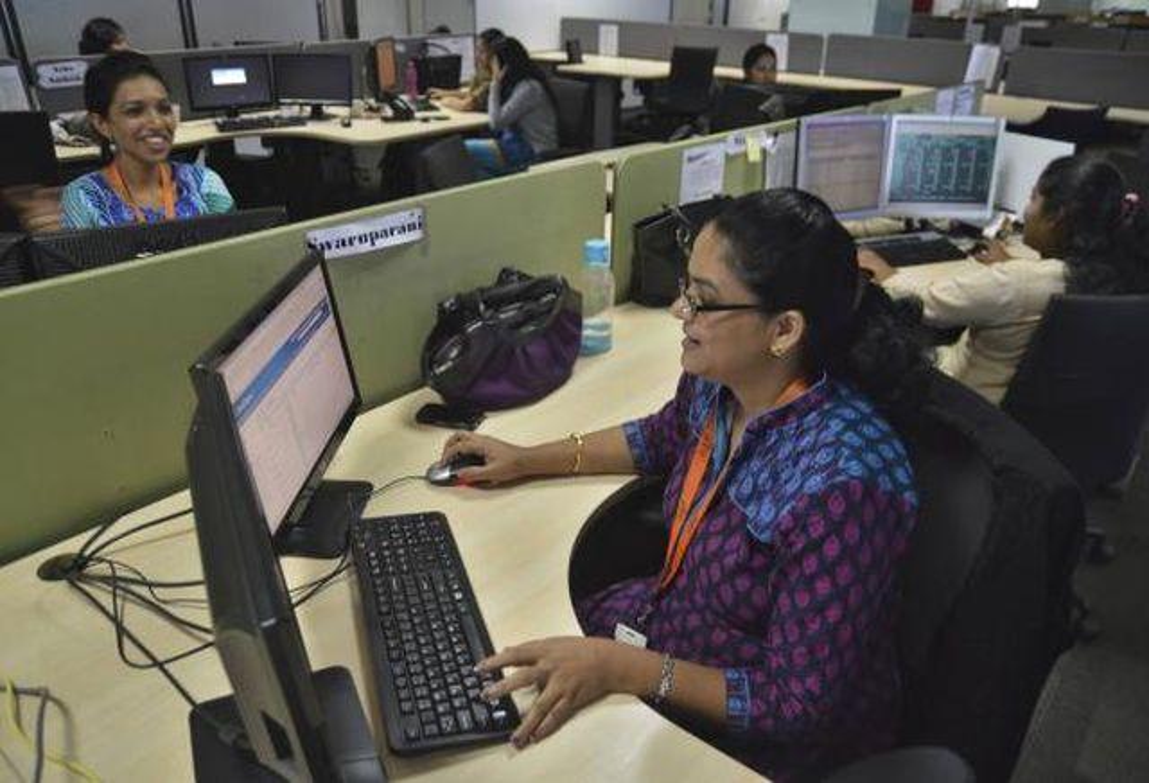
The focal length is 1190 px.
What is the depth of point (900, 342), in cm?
163.4
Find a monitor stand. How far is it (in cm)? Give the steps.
Location: (324, 521)
Endpoints: (279, 554), (367, 482)
Apparent size = sqrt((367 - 279)**2 + (554 - 482)**2) = 114 px
Actual size ~ 17.6 cm
Distance from the camera = focal length * actual size / apparent size = 1190 * 17.6 / 114 = 183.7 cm
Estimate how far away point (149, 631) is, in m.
1.64
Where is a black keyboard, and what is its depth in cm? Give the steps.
Location: (424, 636)
Endpoints: (392, 518), (456, 746)
Apparent size = sqrt((456 - 392)**2 + (746 - 518)**2) = 237 px
Actual size ~ 31.8 cm
Distance from the camera = focal length * actual size / apparent size = 1190 * 31.8 / 237 = 159.7 cm
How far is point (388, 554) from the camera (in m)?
1.74
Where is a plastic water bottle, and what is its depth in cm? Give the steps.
Location: (596, 297)
Endpoints: (596, 239), (596, 352)
Apparent size = 352 - 239 = 113 px
Actual size ~ 25.0 cm
Distance from the camera = focal length * actual size / apparent size = 1190 * 25.0 / 113 = 263.3 cm
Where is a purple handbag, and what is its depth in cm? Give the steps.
Location: (503, 342)
Endpoints: (426, 383), (580, 302)
Apparent size = sqrt((580 - 426)**2 + (383 - 302)**2) = 174 px
Actual size ~ 32.1 cm
Distance from the camera = focal length * actual size / apparent size = 1190 * 32.1 / 174 = 219.5 cm
